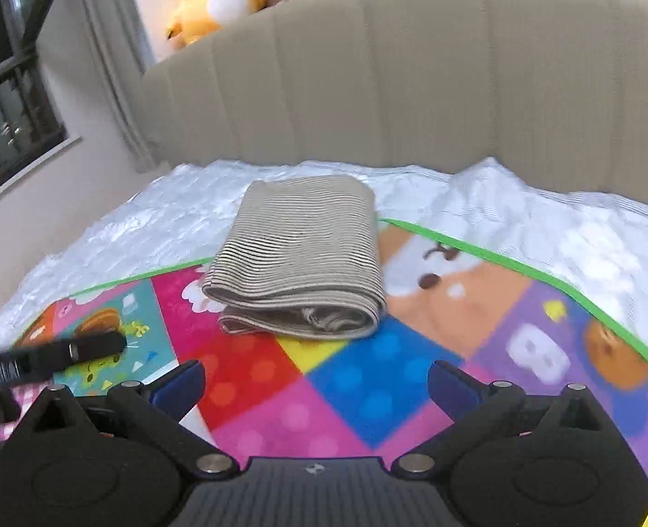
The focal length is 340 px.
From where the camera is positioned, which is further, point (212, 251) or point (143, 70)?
point (143, 70)

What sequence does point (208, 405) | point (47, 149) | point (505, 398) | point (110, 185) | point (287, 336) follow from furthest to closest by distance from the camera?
point (110, 185) → point (47, 149) → point (287, 336) → point (208, 405) → point (505, 398)

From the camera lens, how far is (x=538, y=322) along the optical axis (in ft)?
0.748

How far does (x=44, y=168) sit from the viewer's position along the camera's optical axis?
1.091 meters

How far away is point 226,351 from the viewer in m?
0.300

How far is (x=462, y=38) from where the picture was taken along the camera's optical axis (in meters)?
0.364

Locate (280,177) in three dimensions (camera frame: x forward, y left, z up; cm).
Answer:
(63.8, 8.2, 16.4)

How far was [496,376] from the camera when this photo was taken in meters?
0.207

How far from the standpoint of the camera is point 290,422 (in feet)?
0.766

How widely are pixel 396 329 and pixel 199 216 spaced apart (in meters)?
0.427

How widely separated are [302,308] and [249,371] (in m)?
0.074

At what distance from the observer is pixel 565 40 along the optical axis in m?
0.282

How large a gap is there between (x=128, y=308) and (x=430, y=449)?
1.382 ft

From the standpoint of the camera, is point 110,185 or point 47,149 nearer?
point 47,149

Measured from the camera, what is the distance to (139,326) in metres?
0.350

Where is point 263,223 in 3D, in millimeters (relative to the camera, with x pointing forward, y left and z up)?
(334, 59, 40)

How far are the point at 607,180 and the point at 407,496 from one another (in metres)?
0.498

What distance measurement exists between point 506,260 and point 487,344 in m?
0.114

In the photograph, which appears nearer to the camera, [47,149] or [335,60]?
[335,60]

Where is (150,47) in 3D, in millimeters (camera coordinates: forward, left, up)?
(769, 504, 645)

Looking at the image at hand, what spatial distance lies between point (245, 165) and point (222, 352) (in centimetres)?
51.7

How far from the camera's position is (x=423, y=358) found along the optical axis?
24.9cm

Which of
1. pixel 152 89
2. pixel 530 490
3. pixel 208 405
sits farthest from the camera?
pixel 152 89
